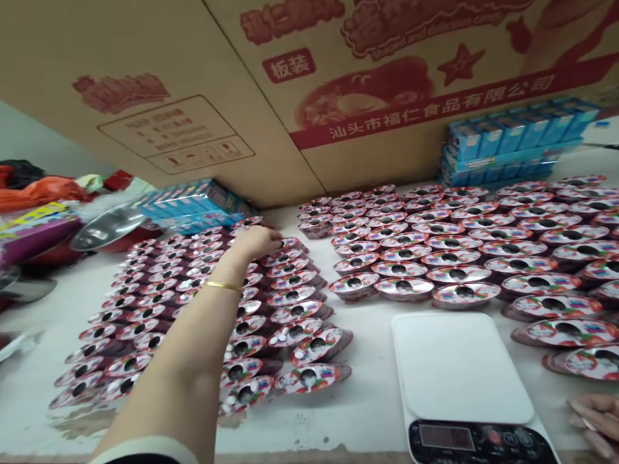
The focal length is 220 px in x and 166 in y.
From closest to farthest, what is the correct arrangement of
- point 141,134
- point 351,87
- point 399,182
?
point 351,87 → point 141,134 → point 399,182

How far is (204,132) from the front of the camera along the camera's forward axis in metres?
0.457

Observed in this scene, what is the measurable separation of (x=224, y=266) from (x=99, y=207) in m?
0.873

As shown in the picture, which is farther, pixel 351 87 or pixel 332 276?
pixel 332 276

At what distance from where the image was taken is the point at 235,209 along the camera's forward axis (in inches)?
24.92

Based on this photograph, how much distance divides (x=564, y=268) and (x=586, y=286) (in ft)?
0.126

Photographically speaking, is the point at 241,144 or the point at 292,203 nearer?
the point at 241,144

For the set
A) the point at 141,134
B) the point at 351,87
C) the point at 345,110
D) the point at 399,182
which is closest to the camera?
the point at 351,87

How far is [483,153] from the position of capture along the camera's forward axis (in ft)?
1.245

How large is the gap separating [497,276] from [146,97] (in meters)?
0.677

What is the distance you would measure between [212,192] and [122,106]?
0.235 m

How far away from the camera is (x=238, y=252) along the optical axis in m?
0.388

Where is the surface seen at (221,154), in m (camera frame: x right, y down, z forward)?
(-0.185, -0.224, 0.508)

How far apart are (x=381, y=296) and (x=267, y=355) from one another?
22.6cm

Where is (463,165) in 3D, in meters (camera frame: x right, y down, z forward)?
(0.311, -0.177, 0.408)

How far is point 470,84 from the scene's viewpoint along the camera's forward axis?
0.325m

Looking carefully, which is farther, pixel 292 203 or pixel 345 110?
pixel 292 203

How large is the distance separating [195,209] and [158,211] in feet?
0.302

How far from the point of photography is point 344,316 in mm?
407

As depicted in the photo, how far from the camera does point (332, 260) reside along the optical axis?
0.520m

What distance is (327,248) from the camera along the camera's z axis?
54.9 cm

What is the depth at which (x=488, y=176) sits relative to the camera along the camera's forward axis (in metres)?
0.438

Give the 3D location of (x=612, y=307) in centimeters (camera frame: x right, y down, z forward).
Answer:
(40.7, 13.6, 25.3)
